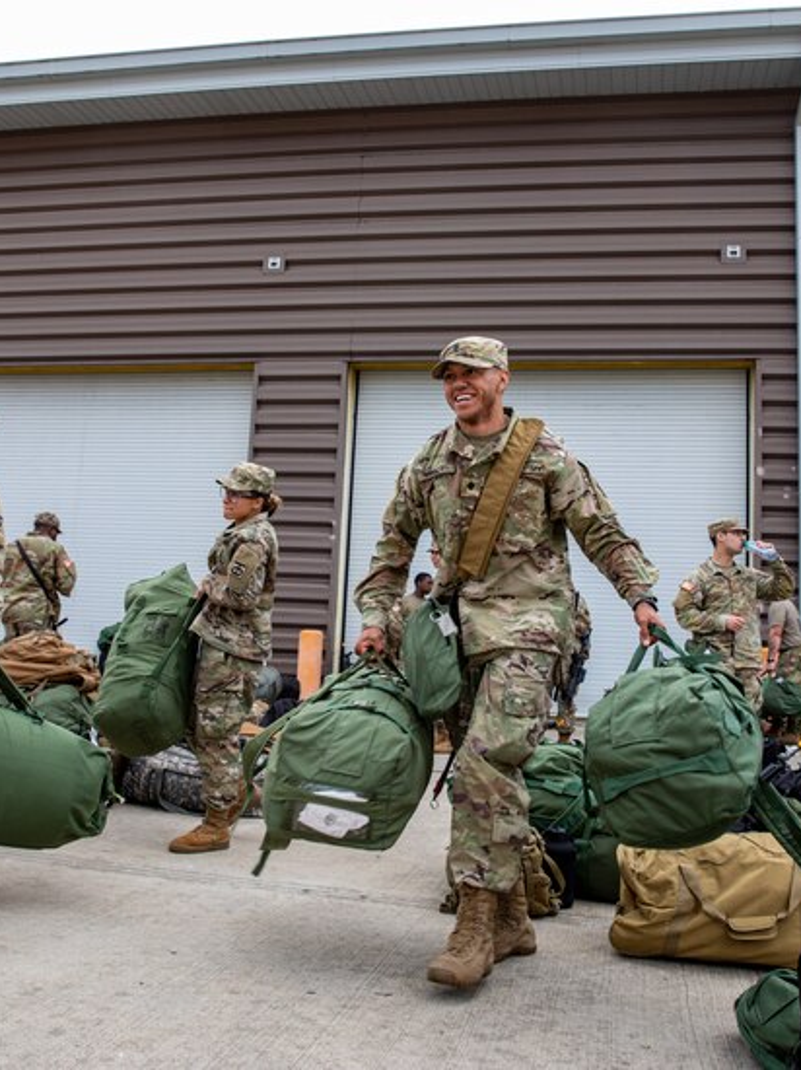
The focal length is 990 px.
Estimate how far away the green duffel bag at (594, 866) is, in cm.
380.7
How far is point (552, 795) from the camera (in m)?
3.98
